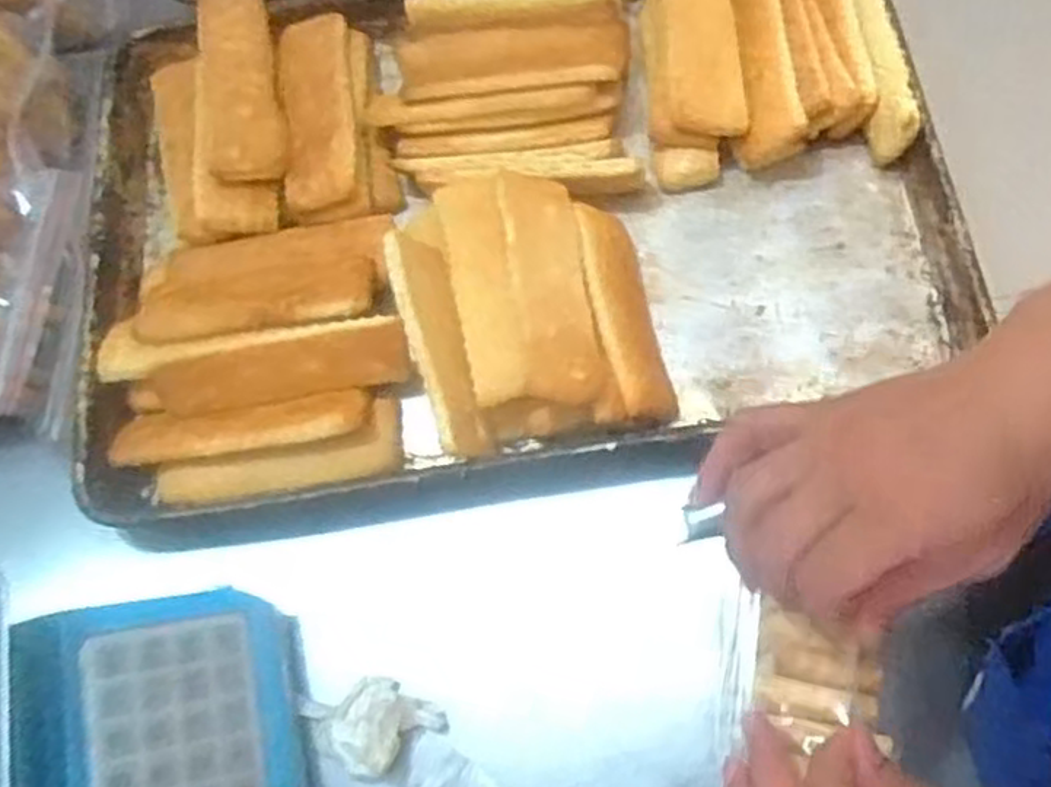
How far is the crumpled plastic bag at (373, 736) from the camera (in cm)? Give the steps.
Edge pixels: (344, 771), (434, 704)
Physical span ≈ 6.7 cm
Span in the image = √((434 - 344)² + (771 - 704)²) = 112 px
Focal length ≈ 970 px
Depth = focal length × physical span / span in the image = 970 × 6.7 / 112 = 58.0 cm
